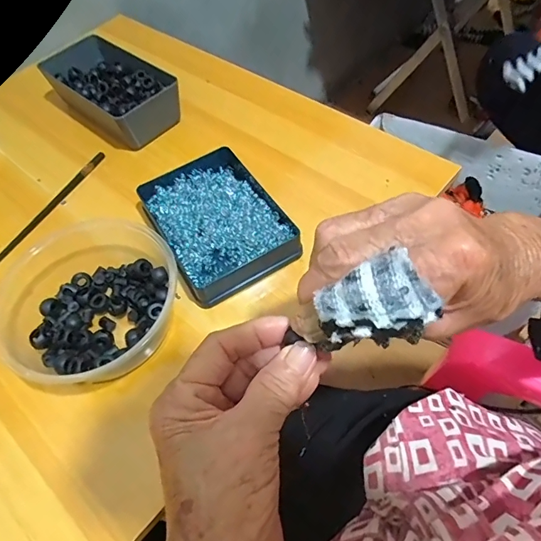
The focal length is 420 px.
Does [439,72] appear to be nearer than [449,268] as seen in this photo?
No

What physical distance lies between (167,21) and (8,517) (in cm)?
75.4

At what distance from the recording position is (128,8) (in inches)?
27.29

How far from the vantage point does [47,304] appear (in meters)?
0.372

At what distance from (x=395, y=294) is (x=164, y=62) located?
55.8cm

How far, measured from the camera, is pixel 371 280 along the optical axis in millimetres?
183

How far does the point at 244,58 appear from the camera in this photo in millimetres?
905

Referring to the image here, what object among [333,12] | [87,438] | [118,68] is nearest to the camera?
[87,438]

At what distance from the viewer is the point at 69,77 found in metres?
0.553

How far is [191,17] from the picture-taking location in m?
0.774

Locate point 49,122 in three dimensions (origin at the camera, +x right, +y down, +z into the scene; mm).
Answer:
(-289, -194, 556)

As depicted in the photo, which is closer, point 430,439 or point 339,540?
point 339,540

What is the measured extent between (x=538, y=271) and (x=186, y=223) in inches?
11.53

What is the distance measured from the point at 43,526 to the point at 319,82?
3.824 ft

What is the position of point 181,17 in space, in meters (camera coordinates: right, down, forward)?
(-0.159, -0.453, 0.760)

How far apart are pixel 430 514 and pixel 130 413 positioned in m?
0.222

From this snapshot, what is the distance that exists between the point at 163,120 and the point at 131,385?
0.317 metres

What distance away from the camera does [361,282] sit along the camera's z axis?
0.605 feet

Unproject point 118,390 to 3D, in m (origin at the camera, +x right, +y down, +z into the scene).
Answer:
(-0.122, 0.096, 0.340)

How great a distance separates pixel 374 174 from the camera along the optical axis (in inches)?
17.73

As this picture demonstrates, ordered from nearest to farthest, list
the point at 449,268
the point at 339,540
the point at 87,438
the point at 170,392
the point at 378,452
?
1. the point at 449,268
2. the point at 170,392
3. the point at 339,540
4. the point at 378,452
5. the point at 87,438

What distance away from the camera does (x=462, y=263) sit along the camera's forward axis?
0.176m

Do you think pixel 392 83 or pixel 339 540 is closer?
pixel 339 540
